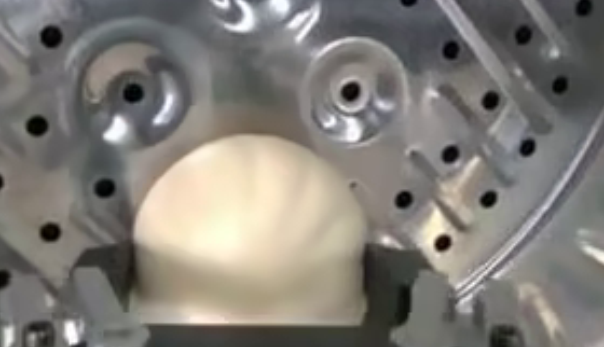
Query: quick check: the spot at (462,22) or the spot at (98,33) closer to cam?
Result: The spot at (98,33)
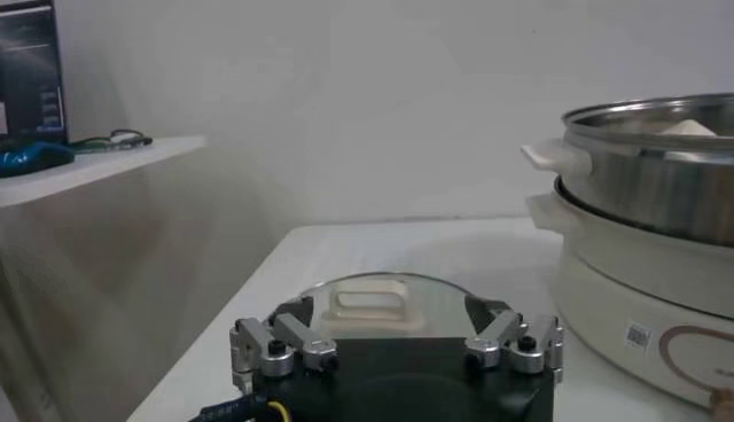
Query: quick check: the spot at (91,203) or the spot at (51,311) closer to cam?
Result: The spot at (91,203)
